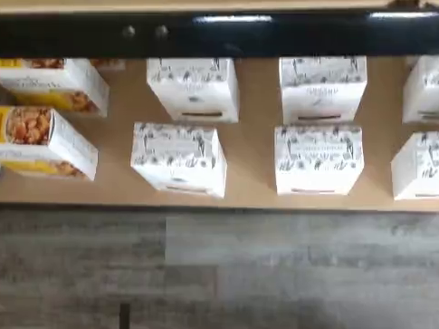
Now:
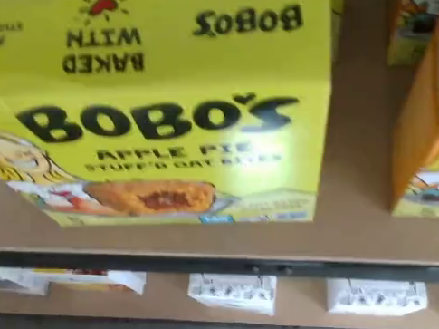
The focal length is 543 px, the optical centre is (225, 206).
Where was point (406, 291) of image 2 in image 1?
[343, 155]
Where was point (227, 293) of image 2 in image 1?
[169, 162]
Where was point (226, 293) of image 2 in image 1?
[168, 162]
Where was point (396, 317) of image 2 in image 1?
[342, 195]
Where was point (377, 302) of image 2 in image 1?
[315, 167]
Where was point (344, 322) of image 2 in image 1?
[291, 202]
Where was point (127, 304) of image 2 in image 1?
[79, 190]
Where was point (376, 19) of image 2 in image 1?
out of view
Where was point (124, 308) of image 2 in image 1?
[76, 194]
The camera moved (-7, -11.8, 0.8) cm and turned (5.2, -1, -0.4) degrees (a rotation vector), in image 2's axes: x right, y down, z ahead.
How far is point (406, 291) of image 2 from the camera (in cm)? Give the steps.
Match in image 1: (343, 155)
Lens distortion: small
With the camera's turn undone = (343, 155) rotated by (-5.2, 1, 0.4) degrees = (353, 205)
Parallax in y = 205 - 291 = -86 px
Pixels from centre = 205 - 206 = -1 px
Depth = (focal length · move down - pixels from centre · move ahead) / parallax = (543 · (-11.8) - (-1) · 0.8) / (-86) = (-6407.4 - (-0.8)) / (-86) = -6406.6 / (-86) = 74.5 cm
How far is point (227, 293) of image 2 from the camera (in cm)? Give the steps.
Match in image 1: (169, 162)
Lens distortion: small
With the camera's turn undone = (169, 162) rotated by (-5.2, 1, 0.4) degrees = (179, 211)
Parallax in y = 211 - 293 = -82 px
Pixels from centre = 211 - 206 = 5 px
Depth = (focal length · move down - pixels from centre · move ahead) / parallax = (543 · (-11.8) - 5 · 0.8) / (-82) = (-6407.4 - 4) / (-82) = -6411.4 / (-82) = 78.2 cm
